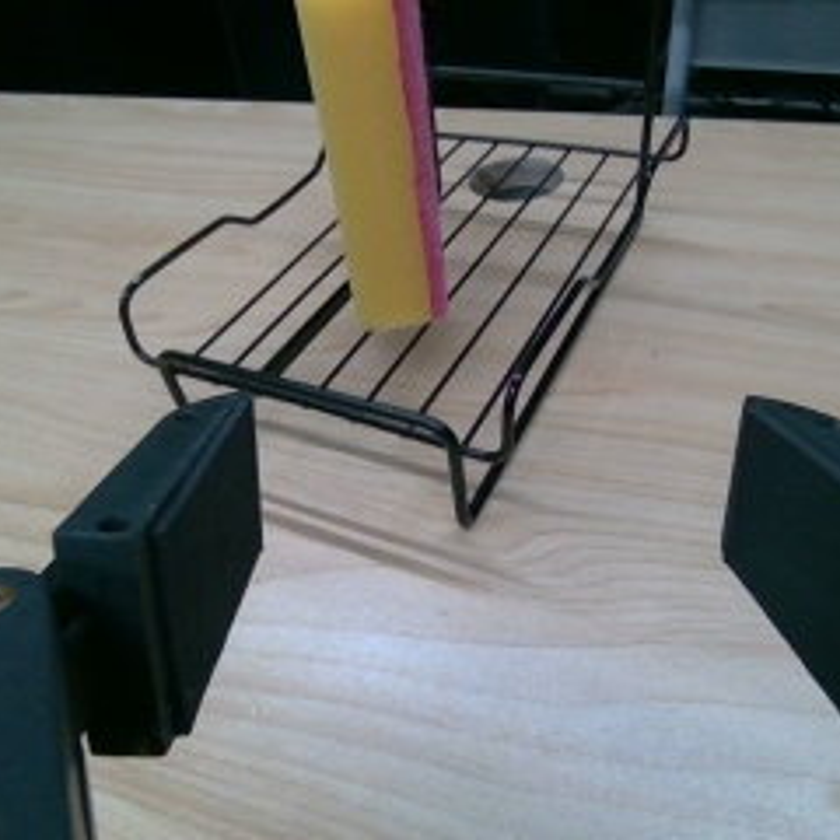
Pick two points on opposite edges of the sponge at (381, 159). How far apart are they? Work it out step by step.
Actual span ≈ 2.9 cm
Opposite edges: (331, 166), (432, 153)
Apparent span = √((432 − 331)² + (166 − 153)²) = 102 px
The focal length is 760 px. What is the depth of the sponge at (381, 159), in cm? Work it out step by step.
Distance = focal length × actual span ÷ apparent span = 760 × 2.9 ÷ 102 = 21.6 cm
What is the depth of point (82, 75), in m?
1.461
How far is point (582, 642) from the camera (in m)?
0.205
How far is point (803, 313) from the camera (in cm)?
29.4
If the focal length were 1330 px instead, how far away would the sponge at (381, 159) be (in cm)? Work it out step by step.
Distance = focal length × actual span ÷ apparent span = 1330 × 2.9 ÷ 102 = 37.8 cm
